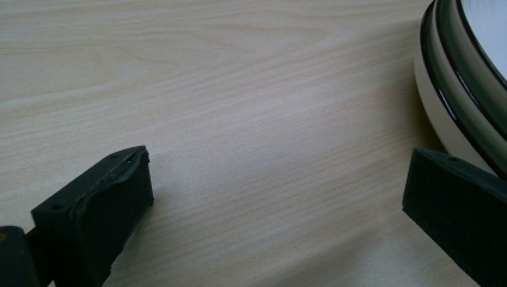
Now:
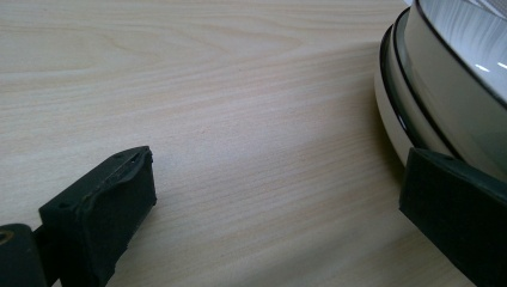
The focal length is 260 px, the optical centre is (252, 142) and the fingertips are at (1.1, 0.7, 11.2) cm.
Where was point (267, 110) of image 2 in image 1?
[293, 112]
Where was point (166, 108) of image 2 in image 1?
[186, 118]
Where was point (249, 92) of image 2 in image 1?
[273, 93]
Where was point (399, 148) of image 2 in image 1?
[449, 143]
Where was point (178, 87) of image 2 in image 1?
[198, 95]
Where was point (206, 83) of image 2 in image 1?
[226, 87]
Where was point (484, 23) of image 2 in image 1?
out of view
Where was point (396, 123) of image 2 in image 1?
[444, 115]
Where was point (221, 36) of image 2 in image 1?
[240, 35]
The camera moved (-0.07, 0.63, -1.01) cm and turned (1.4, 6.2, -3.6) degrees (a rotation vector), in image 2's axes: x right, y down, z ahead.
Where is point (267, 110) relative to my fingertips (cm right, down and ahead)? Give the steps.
Same point in image 1: (293, 112)
Lens distortion: small
Without the rotation = (293, 112) rotated by (-1.4, -6.2, 3.6) degrees = (266, 120)
Parallax in y = 120 - 110 = 10 px
Pixels from centre = 120 - 142 = -22 px
Depth = (focal length * move down - pixels from centre * move ahead) / parallax = (260 * 0.63 - (-22) * (-1.01)) / 10 = (163.8 - 22.22) / 10 = 141.58 / 10 = 14.2 cm
Right of the camera = (x - centre x) * depth / focal length = (267 - 252) * 14.2 / 260 = 0.8 cm
Down from the camera = (y - centre y) * depth / focal length = (110 - 142) * 14.2 / 260 = -1.7 cm
Offset = (right, down, depth) - fingertips = (0.8, -1.7, 14.2) - (1.1, 0.7, 11.2) = (-0.3, -2.4, 3.0) cm
Would the fingertips close on that exact spot? no
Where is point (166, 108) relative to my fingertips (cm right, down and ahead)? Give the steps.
Same point in image 1: (186, 118)
Lens distortion: small
Without the rotation = (186, 118) rotated by (-1.4, -6.2, 3.6) degrees = (157, 119)
Parallax in y = 119 - 108 = 11 px
Pixels from centre = 119 - 142 = -23 px
Depth = (focal length * move down - pixels from centre * move ahead) / parallax = (260 * 0.63 - (-23) * (-1.01)) / 11 = (163.8 - 23.23) / 11 = 140.57 / 11 = 12.8 cm
Right of the camera = (x - centre x) * depth / focal length = (166 - 252) * 12.8 / 260 = -4.2 cm
Down from the camera = (y - centre y) * depth / focal length = (108 - 142) * 12.8 / 260 = -1.7 cm
Offset = (right, down, depth) - fingertips = (-4.2, -1.7, 12.8) - (1.1, 0.7, 11.2) = (-5.3, -2.4, 1.6) cm
Would the fingertips close on that exact spot? no
